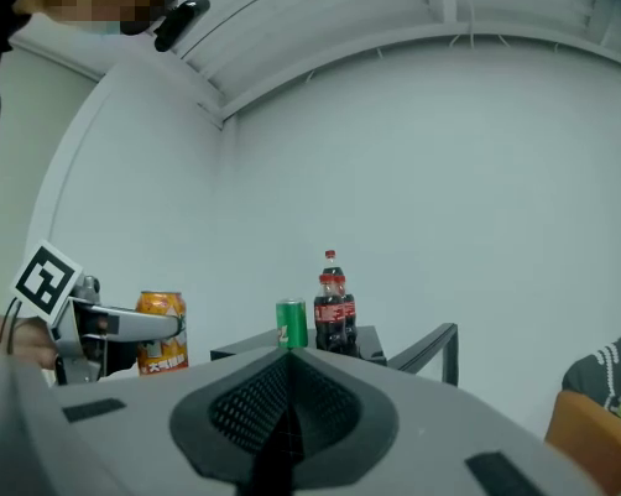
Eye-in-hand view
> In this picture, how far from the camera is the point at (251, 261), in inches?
42.2 inches.
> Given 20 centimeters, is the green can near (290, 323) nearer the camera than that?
No.
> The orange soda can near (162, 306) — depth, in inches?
6.6 inches.
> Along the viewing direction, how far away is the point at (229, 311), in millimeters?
1076 millimeters.
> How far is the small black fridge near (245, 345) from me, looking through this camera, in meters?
0.397 meters.
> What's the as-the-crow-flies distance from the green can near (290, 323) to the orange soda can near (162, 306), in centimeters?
23.9 centimeters.
